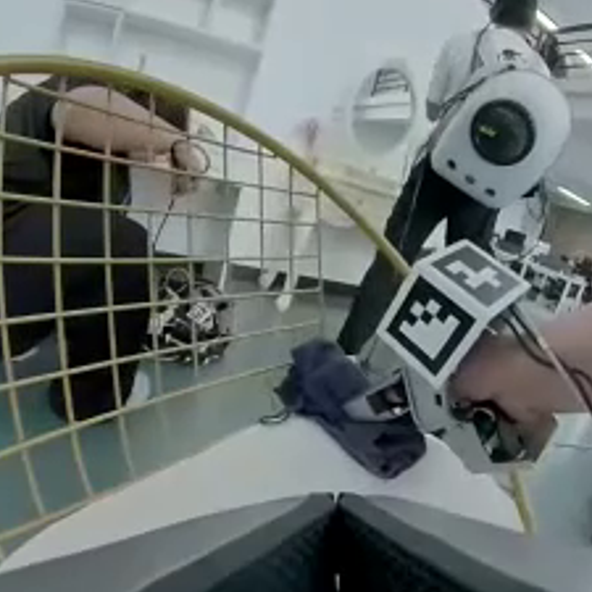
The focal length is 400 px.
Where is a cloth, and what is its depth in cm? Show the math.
Location: (327, 377)
Edges: (292, 360), (414, 465)
Span in pixels = √((414 − 292)² + (465 − 360)²) = 161 px
True span ≈ 16.3 cm
Depth = focal length × true span ÷ span in pixels = 400 × 16.3 ÷ 161 = 40.5 cm
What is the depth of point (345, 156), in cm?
234.0
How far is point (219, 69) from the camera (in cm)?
186.7
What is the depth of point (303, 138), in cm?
217.0
